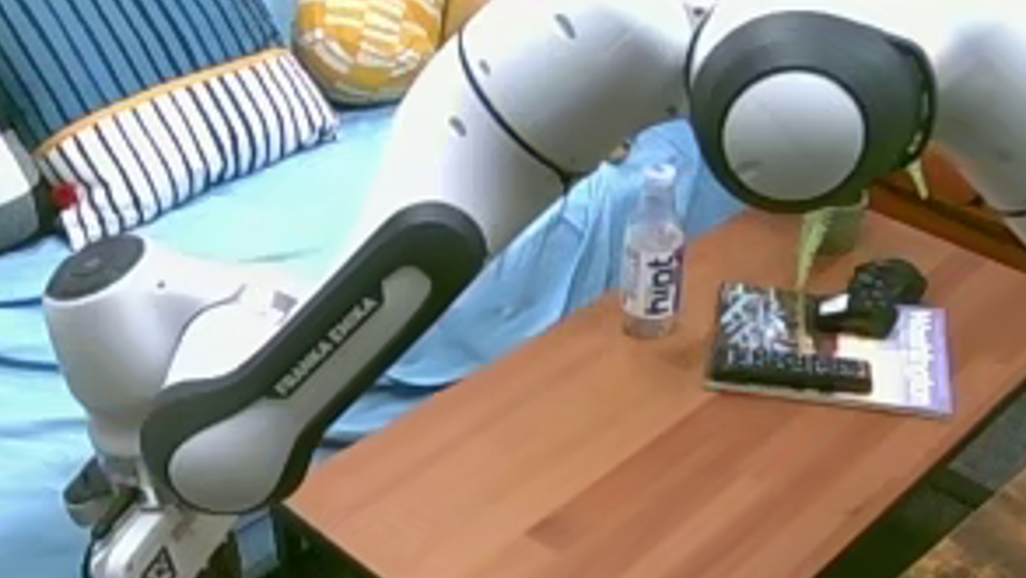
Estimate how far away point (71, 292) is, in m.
0.864
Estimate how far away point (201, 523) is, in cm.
99.9
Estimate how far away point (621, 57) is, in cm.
74.7
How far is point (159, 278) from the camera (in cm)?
87.4
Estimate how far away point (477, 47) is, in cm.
77.4
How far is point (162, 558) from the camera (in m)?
0.965
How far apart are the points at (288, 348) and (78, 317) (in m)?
0.162
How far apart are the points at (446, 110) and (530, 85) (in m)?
0.052
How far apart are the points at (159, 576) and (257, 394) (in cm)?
22.9
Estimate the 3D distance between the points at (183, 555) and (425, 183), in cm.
37.1
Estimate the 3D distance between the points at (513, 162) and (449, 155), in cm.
3.5
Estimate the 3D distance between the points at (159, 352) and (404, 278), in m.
0.206
